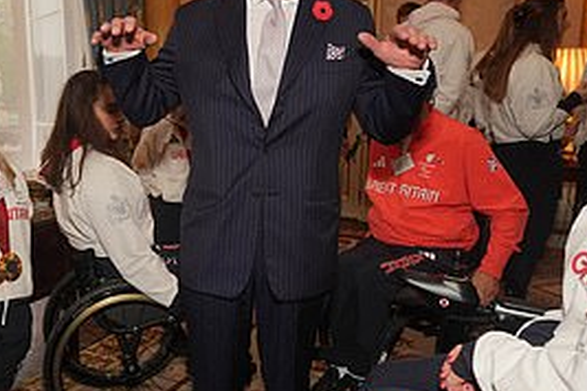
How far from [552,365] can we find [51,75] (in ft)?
17.3

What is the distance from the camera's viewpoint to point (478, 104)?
3744mm

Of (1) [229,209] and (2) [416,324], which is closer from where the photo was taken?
(1) [229,209]

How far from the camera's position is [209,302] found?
66.0 inches

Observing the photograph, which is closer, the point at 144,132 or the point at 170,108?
the point at 170,108

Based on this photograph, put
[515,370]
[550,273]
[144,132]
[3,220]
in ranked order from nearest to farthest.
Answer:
[515,370] → [3,220] → [144,132] → [550,273]

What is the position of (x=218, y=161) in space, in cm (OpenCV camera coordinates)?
(-19, -9, 161)

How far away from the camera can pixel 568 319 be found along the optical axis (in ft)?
4.39

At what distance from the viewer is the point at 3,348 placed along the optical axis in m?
2.18

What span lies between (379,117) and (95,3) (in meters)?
4.50

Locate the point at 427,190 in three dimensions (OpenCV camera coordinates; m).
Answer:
(0.54, -0.02, 2.53)

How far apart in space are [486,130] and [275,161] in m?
2.46

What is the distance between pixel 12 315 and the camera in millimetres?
2178

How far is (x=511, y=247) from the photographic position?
243 centimetres

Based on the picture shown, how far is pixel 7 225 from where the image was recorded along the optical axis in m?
2.16

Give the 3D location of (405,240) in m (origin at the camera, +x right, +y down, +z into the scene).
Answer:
(0.46, 0.19, 2.57)

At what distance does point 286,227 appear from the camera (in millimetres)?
1605

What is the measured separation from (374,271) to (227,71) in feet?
3.81

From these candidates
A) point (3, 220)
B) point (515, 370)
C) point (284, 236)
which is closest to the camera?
point (515, 370)

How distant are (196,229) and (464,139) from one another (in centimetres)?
129

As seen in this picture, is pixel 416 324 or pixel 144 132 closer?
pixel 416 324

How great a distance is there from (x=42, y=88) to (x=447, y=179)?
4127mm

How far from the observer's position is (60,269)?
3.05m
